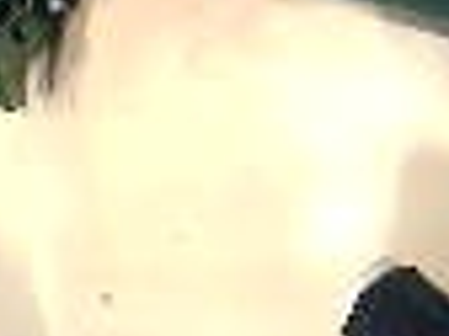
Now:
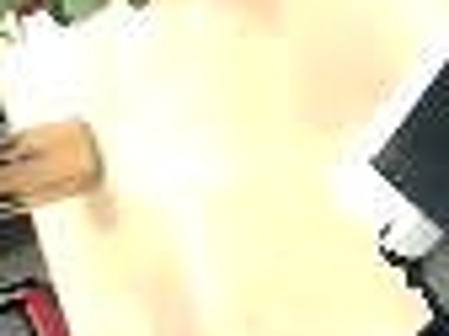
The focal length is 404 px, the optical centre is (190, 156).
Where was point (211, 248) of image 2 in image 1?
[52, 292]
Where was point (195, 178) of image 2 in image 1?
[36, 207]
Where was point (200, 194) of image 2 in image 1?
[41, 226]
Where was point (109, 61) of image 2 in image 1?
out of view
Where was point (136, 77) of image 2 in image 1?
out of view
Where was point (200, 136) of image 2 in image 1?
[39, 155]
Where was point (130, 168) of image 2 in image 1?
out of view
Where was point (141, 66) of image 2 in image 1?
out of view
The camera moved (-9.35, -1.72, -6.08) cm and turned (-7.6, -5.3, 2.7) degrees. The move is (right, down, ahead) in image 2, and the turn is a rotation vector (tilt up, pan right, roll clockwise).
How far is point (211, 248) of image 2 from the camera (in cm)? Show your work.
Same point in image 1: (52, 292)
Lens distortion: too large to triangulate
Depth ≈ 37.6 cm
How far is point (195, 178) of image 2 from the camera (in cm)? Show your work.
Same point in image 1: (36, 207)
Lens distortion: too large to triangulate
Depth ≈ 37.2 cm
